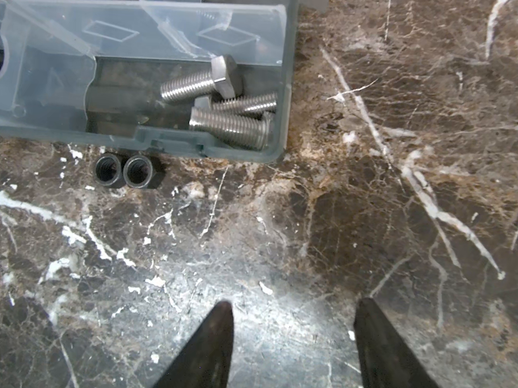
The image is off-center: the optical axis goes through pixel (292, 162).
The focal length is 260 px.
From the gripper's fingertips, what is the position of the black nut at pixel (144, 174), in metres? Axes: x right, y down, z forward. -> (-0.103, -0.044, 0.086)
